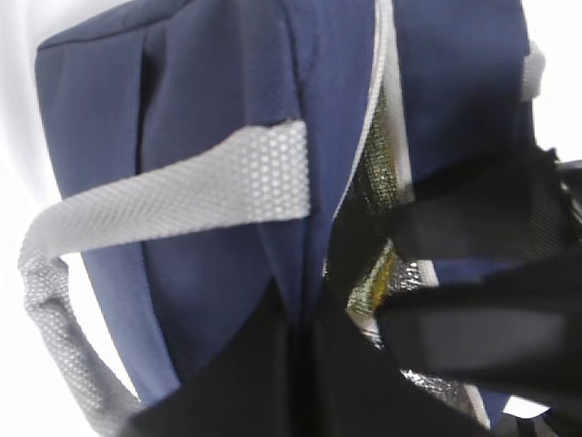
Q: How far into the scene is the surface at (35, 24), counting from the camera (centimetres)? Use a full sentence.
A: Along the camera's viewing axis, the surface at (35, 24) is 27.1 centimetres out.
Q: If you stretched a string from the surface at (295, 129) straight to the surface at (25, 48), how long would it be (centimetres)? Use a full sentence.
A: The straight-line distance between the surface at (295, 129) and the surface at (25, 48) is 24.6 centimetres.
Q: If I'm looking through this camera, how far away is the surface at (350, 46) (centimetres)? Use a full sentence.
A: Relative to the camera, the surface at (350, 46) sits at a depth of 10.7 centimetres.
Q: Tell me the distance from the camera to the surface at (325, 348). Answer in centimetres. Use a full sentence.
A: The camera's distance to the surface at (325, 348) comes out to 8.9 centimetres.
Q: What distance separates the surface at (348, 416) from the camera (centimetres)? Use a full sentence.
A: The z-distance from the camera to the surface at (348, 416) is 6.6 centimetres.
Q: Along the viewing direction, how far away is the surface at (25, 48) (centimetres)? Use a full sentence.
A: The depth of the surface at (25, 48) is 27.0 centimetres.
